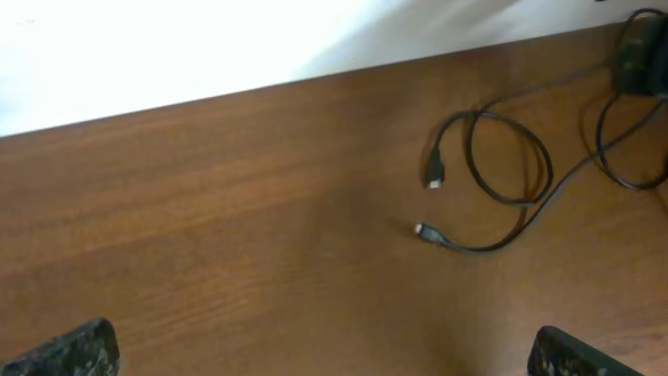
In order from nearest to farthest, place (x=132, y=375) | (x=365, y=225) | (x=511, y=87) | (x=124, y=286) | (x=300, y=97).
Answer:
(x=132, y=375)
(x=124, y=286)
(x=365, y=225)
(x=300, y=97)
(x=511, y=87)

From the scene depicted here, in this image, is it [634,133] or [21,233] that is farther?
[634,133]

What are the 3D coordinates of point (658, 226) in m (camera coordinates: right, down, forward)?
(0.414, 0.049, 0.546)

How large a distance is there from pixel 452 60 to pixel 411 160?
17.4 centimetres

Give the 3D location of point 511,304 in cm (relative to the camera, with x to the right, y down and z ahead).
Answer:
(19.6, 12.9, 47.3)

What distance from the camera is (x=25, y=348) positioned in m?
0.38

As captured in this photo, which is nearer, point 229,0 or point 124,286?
point 229,0

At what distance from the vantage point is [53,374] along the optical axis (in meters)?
0.07

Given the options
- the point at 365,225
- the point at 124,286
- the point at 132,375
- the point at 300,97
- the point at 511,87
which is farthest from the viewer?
the point at 511,87

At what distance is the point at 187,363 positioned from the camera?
0.40 m

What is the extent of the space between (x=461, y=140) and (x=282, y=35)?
0.837 feet

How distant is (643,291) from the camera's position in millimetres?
506

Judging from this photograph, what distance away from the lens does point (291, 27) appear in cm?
44.7

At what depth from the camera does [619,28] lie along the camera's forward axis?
2.236ft

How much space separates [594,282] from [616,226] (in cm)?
8.7

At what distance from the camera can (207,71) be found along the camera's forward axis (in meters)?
0.47

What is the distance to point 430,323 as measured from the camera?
450mm

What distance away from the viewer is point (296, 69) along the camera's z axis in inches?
20.37

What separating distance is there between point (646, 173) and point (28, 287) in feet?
2.42

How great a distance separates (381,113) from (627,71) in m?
0.26

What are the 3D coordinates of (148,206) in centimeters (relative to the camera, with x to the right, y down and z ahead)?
(-19.4, 1.9, 44.9)

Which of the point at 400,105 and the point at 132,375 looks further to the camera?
the point at 400,105

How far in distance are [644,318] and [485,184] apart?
236 mm
